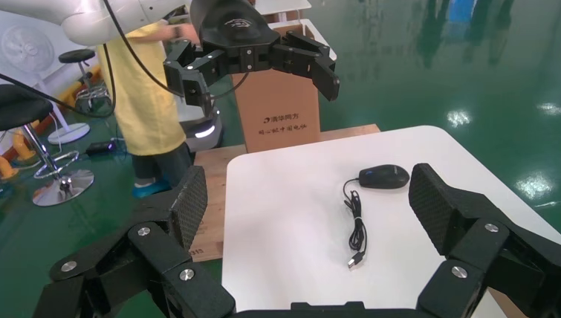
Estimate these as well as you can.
(1) Need depth of pixel [392, 248] from the camera. (Unit: centimeters) Roughly is fine. Don't use digits.
Solution: fifty-eight centimetres
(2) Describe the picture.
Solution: A black robot gripper faces a white table holding a black mouse with a bundled cable, with another robot arm, a cardboard box and a person in yellow behind it on a green floor.
(3) is the black mouse at [385, 177] more distant from the lens than pixel [382, 317]
Solution: yes
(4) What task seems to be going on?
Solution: A robot gripper seems to be getting ready to pick up an item from a white table.
(5) what is distance between pixel [121, 8] and the black mouse at [385, 177]
(Unit: centimeters) Roughly is fine. Don't use digits.
Solution: sixty-four centimetres
(6) what depth is pixel [322, 197] at
(Unit: centimeters) Roughly is fine. Don't use digits.
Solution: seventy-one centimetres
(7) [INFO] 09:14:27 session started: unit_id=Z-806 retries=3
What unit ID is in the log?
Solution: The unit ID in the log is Z-806.
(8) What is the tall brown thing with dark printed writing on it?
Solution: It is a cardboard box.
